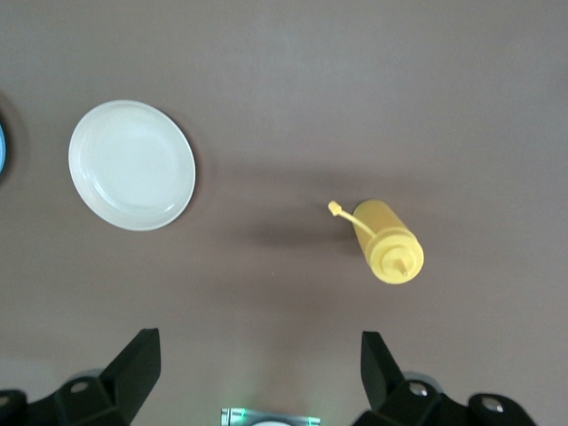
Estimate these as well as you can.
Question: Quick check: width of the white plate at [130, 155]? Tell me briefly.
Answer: The white plate at [130, 155] is roughly 20.1 cm across.

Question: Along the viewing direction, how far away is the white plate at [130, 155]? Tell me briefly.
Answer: Relative to the camera, the white plate at [130, 155] sits at a depth of 53.8 cm.

